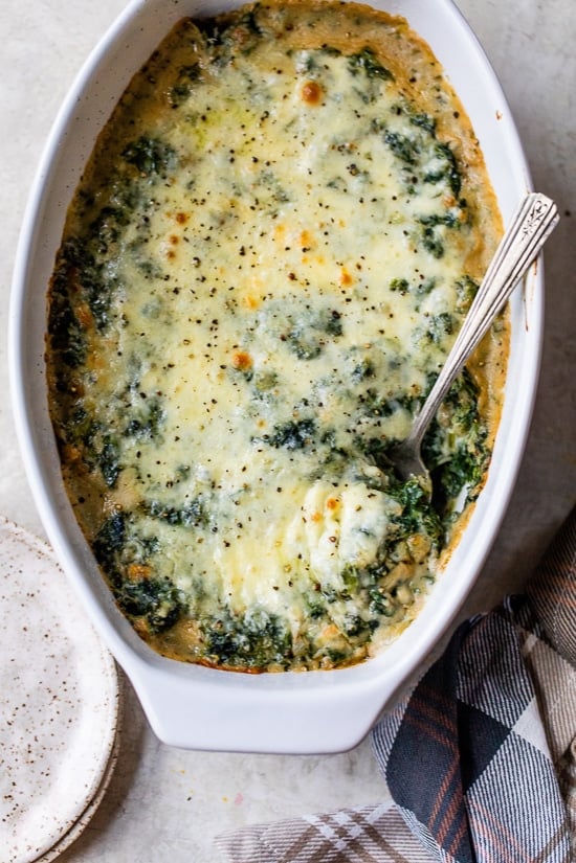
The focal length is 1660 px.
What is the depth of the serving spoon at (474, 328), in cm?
70.6
